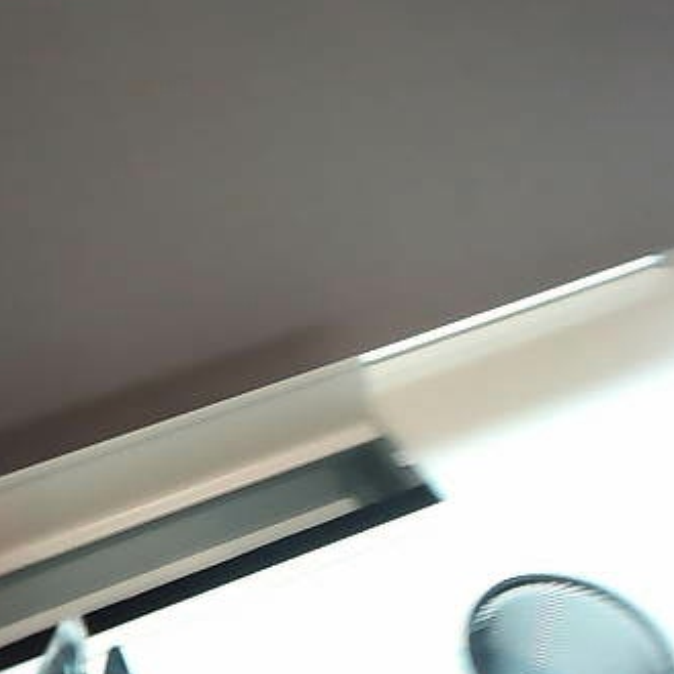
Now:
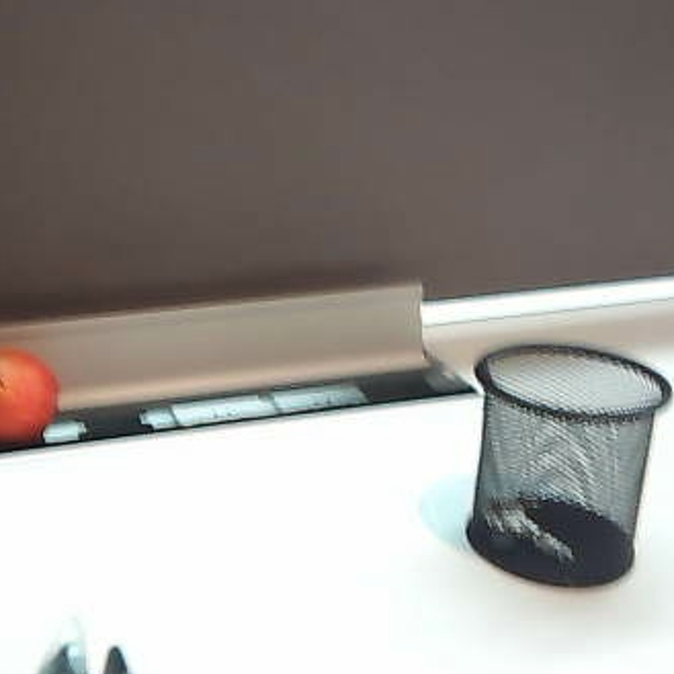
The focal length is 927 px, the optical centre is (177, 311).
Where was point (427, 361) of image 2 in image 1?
[377, 430]
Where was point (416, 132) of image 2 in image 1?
[350, 194]
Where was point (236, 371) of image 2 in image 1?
[177, 484]
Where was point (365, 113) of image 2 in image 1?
[290, 189]
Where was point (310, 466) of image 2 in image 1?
[278, 659]
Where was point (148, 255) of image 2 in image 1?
[59, 384]
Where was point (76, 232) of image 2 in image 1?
out of view
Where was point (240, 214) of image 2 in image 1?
[158, 320]
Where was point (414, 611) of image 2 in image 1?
out of view
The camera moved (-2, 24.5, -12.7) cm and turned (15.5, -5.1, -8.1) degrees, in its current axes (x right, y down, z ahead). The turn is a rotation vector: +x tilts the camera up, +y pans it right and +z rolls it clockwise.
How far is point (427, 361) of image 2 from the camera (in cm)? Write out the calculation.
Match in image 1: (377, 430)
Lens distortion: small
Without the rotation = (377, 430) rotated by (-15.5, 5.1, 8.1) degrees = (446, 744)
Shift in y = 744 - 361 = 383 px
Pixels from centre = 744 - 311 = 433 px
Depth = (focal length * move down - pixels from centre * move ahead) / shift = (927 * 24.5 - 433 * (-12.7)) / 383 = (22711.5 - (-5499.1)) / 383 = 28210.6 / 383 = 73.7 cm
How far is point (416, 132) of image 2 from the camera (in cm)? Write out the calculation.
Match in image 1: (350, 194)
Lens distortion: small
Without the rotation = (350, 194) rotated by (-15.5, 5.1, 8.1) degrees = (436, 478)
Shift in y = 478 - 132 = 346 px
Pixels from centre = 478 - 311 = 167 px
Depth = (focal length * move down - pixels from centre * move ahead) / shift = (927 * 24.5 - 167 * (-12.7)) / 346 = (22711.5 - (-2120.9)) / 346 = 24832.4 / 346 = 71.8 cm
